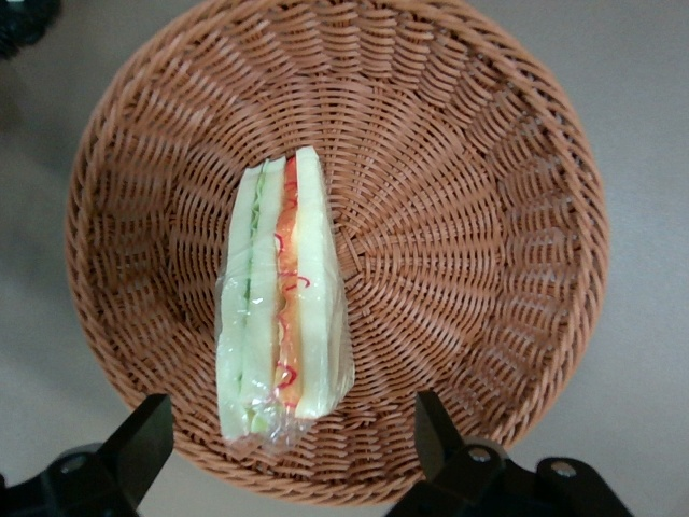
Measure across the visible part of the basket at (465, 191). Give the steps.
Physical size ≈ 29.1 cm
Edges: (67, 252), (607, 252)
Size in pixels = 607 - 67 = 540 px
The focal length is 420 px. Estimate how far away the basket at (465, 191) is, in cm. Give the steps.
Distance from the camera = focal length * physical size / size in pixels = 420 * 29.1 / 540 = 22.6 cm
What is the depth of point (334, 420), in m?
0.283
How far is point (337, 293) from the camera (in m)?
0.212
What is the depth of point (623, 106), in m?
0.253
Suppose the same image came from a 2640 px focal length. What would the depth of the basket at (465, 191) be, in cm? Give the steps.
Distance from the camera = focal length * physical size / size in pixels = 2640 * 29.1 / 540 = 142.3 cm
